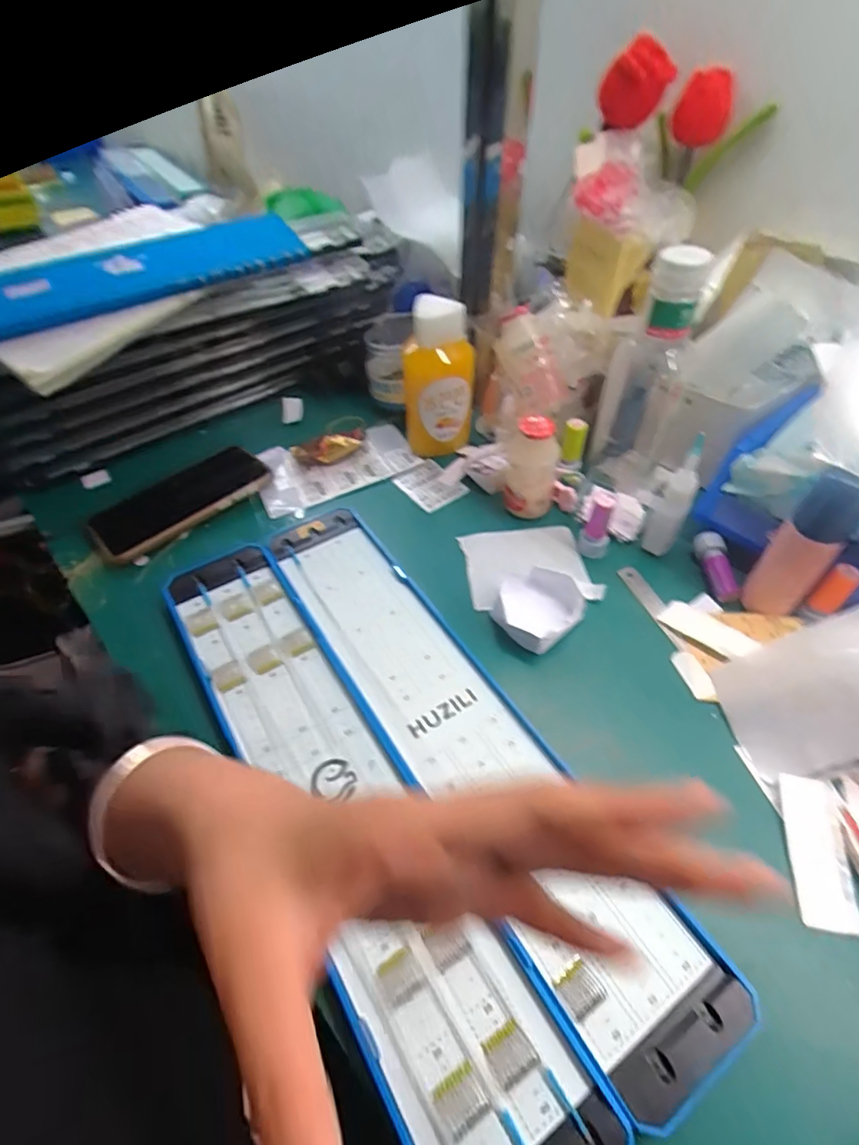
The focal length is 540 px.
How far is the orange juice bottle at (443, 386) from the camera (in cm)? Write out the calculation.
Edge pixels: (437, 296), (437, 458)
True span ≈ 16.4 cm
Span in the image = 458 − 296 = 162 px
Distance = focal length × true span / span in the image = 540 × 16.4 / 162 = 54.7 cm
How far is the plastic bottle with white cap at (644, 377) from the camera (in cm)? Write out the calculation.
Edge pixels: (684, 243), (609, 482)
True span ≈ 22.6 cm
Span in the image = √((684 − 609)² + (482 − 243)²) = 250 px
Distance = focal length × true span / span in the image = 540 × 22.6 / 250 = 48.8 cm
